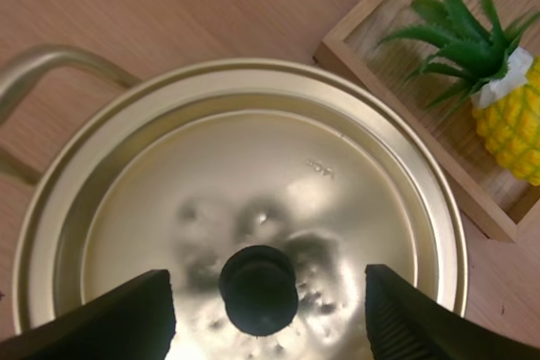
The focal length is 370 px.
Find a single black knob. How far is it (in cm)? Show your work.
Position in the image: (259, 289)
Endpoints: (223, 301), (296, 279)
Size in pixels = √((296 - 223)² + (301 - 279)²) = 76 px
Real size ≈ 2.4 cm
Depth = focal length · real size / size in pixels = 370 · 2.4 / 76 = 11.7 cm
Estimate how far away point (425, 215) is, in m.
0.158
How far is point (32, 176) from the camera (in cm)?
13.4
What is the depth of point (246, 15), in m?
0.213
